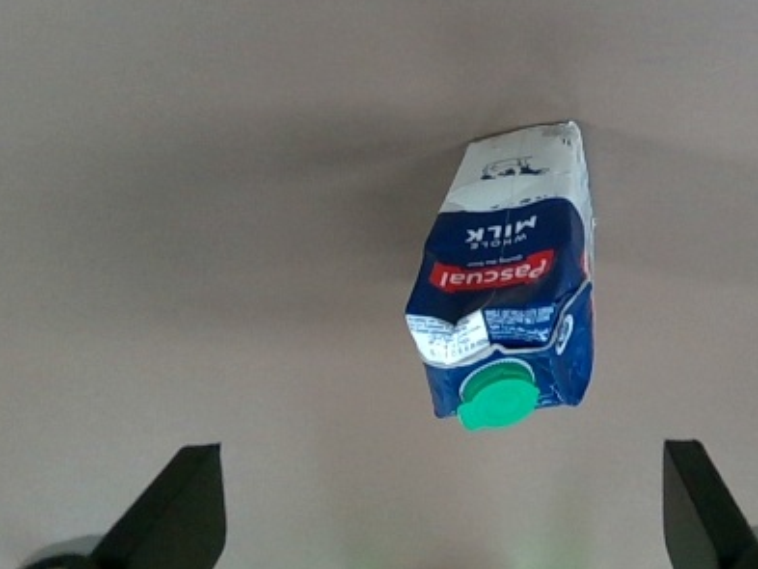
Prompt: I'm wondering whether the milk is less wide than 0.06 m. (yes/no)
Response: no

